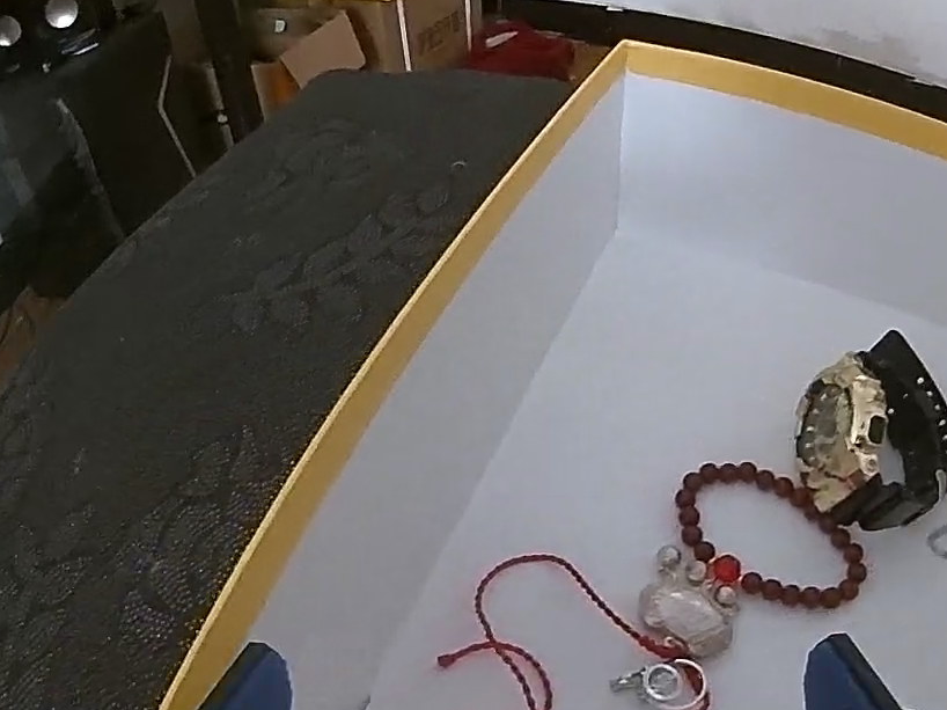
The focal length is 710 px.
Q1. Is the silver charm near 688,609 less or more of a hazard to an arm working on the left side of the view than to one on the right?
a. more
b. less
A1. b

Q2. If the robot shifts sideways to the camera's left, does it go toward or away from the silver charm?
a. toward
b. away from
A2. b

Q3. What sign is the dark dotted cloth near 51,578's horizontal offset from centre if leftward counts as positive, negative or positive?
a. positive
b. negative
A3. a

